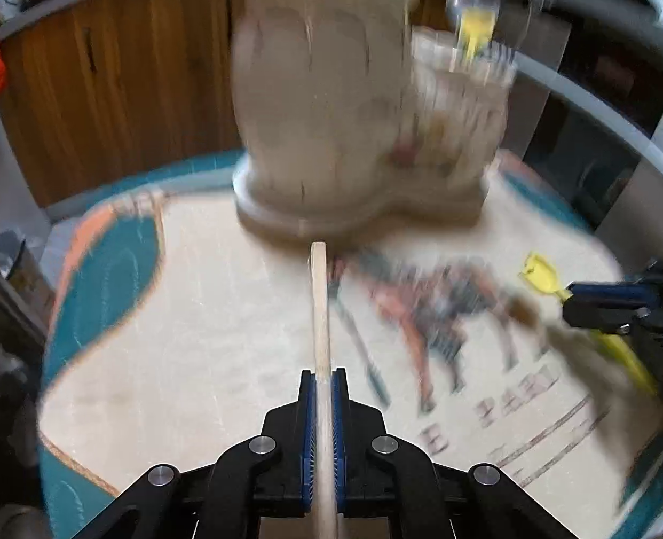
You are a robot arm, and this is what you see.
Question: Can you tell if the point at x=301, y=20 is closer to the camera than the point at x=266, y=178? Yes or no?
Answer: yes

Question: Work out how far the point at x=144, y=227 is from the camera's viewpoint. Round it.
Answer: about 8 inches

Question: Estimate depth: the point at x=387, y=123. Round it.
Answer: about 6 inches

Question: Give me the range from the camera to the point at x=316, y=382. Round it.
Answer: about 4 inches

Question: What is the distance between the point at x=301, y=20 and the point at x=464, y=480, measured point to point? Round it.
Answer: about 6 inches

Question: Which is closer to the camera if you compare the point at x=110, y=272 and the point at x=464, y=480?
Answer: the point at x=464, y=480

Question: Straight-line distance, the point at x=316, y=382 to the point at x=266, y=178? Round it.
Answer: about 5 inches

